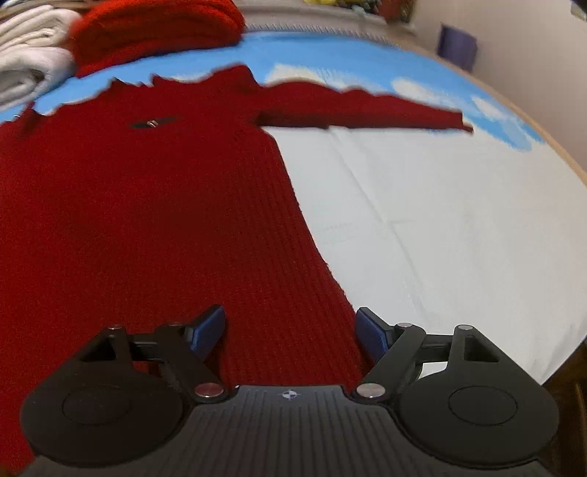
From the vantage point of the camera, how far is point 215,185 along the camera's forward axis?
225 millimetres

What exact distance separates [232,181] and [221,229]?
6.9 cm

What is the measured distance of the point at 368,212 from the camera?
0.245 m

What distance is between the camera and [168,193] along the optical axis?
0.218 meters

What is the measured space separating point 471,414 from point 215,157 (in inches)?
10.69

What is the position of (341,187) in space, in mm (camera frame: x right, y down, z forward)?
(50, -58, 264)

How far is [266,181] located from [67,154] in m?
0.287

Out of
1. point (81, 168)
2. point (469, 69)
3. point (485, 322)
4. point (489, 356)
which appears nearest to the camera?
point (489, 356)

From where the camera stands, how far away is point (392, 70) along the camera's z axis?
0.635 metres

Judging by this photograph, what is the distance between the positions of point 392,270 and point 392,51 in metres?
1.118

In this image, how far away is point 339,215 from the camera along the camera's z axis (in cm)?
23.9

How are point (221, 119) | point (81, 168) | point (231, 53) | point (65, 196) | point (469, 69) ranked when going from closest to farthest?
point (65, 196) < point (81, 168) < point (221, 119) < point (231, 53) < point (469, 69)

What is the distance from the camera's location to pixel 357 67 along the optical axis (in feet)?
1.993

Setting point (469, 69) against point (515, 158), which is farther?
point (469, 69)

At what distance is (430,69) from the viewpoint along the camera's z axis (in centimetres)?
74.4

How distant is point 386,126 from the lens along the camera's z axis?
0.372 m

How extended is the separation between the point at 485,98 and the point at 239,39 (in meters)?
0.853

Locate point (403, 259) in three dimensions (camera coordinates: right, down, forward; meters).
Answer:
(0.093, 0.011, 0.213)

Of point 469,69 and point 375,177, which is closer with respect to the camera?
point 375,177

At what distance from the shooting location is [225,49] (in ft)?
2.197

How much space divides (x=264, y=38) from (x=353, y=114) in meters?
0.748

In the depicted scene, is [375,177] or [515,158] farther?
[515,158]

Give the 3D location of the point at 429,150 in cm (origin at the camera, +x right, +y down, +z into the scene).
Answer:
(20.0, -13.9, 34.3)
